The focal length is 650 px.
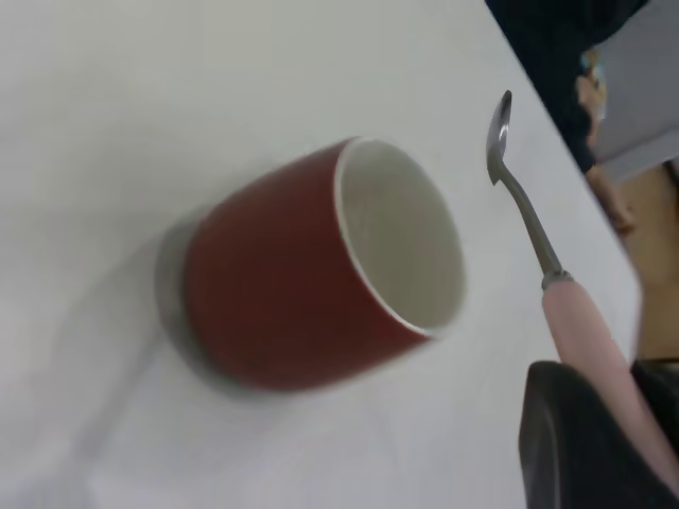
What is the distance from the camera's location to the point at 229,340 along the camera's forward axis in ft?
0.816

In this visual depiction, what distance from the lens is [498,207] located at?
53.2 centimetres

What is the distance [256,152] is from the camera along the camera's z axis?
332 millimetres

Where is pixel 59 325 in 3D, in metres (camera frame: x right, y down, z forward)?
(-0.098, 0.022, 0.225)

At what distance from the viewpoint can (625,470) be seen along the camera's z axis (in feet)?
0.284

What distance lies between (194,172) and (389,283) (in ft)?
0.341

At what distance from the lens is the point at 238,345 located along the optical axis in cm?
24.7

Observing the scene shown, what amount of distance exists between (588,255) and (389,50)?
0.312 m

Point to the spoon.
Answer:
(532, 222)

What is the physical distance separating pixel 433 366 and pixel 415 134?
0.580ft

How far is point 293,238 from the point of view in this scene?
0.219 m

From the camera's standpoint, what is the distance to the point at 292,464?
0.280 m

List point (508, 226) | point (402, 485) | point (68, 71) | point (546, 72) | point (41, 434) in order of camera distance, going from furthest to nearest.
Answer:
point (546, 72), point (508, 226), point (402, 485), point (68, 71), point (41, 434)

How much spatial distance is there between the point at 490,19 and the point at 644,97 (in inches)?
37.94

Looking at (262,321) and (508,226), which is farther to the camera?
(508,226)

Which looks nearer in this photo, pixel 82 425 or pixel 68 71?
pixel 82 425

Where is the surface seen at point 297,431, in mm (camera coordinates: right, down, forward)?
(-22, 75, 288)

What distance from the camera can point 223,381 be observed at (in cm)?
26.6
